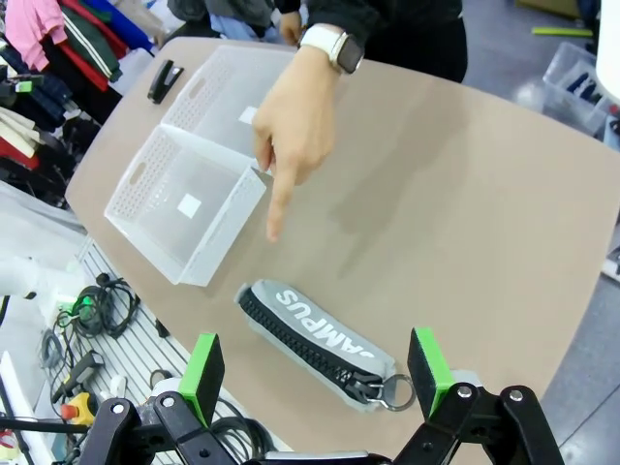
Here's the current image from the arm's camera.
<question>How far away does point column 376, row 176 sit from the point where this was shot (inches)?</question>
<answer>Estimated at 19.8 in.</answer>
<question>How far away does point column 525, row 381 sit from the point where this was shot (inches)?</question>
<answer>Estimated at 13.3 in.</answer>
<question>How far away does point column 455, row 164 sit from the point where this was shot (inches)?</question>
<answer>Estimated at 18.1 in.</answer>
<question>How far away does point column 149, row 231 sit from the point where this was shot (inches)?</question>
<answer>Estimated at 25.8 in.</answer>
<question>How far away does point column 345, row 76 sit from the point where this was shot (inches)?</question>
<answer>Estimated at 23.2 in.</answer>
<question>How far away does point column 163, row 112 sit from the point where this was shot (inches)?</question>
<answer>Estimated at 30.8 in.</answer>
